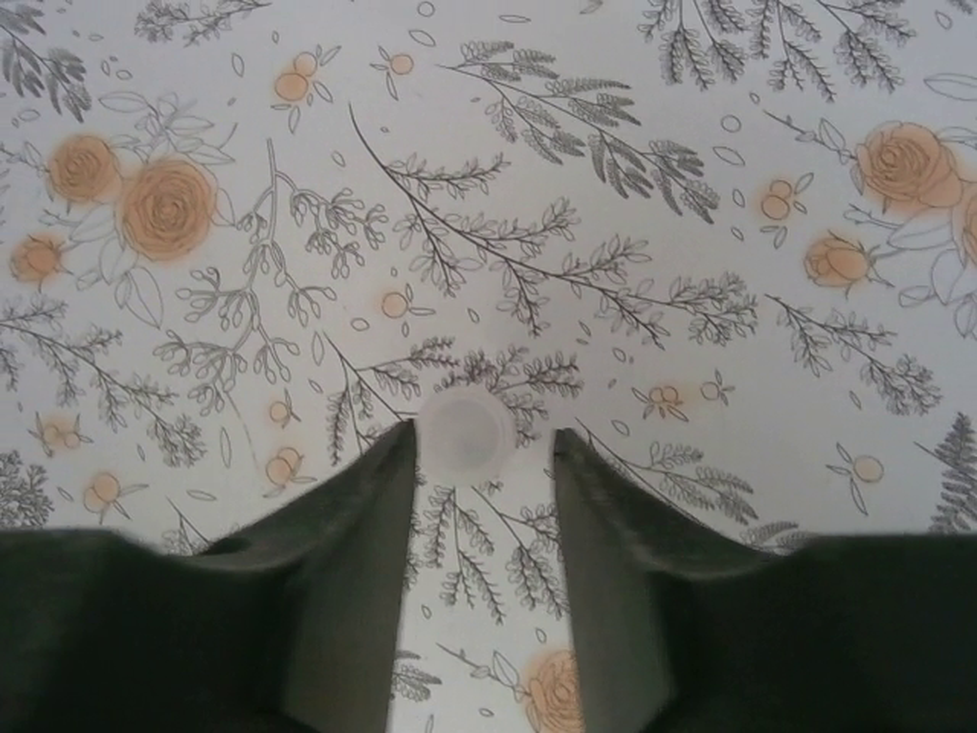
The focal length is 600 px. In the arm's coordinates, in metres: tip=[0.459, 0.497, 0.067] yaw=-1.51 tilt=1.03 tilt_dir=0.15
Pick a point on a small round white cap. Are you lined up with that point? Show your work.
Small round white cap: at (463, 434)
Spot straight below the gripper: (507, 445)
Error right in the image ≈ -0.015 m
Error up in the image ≈ 0.004 m
Image right, in the arm's axes = (cos(yaw), sin(yaw)) = (cos(-1.51), sin(-1.51)) = (0.061, -0.998)
Image up, in the arm's axes = (-sin(yaw), cos(yaw)) = (0.998, 0.061)
Move = error right × image right + error up × image up = -0.015 × (0.061, -0.998) + 0.004 × (0.998, 0.061) = (0.003, 0.015) m
Goal = tip + move = (0.459, 0.497) + (0.003, 0.015) = (0.462, 0.512) m
Distance to move = √(0.003² + 0.015²) = 0.015 m
Lined up (within 0.02 m)? 0.015 < 0.02, so yes
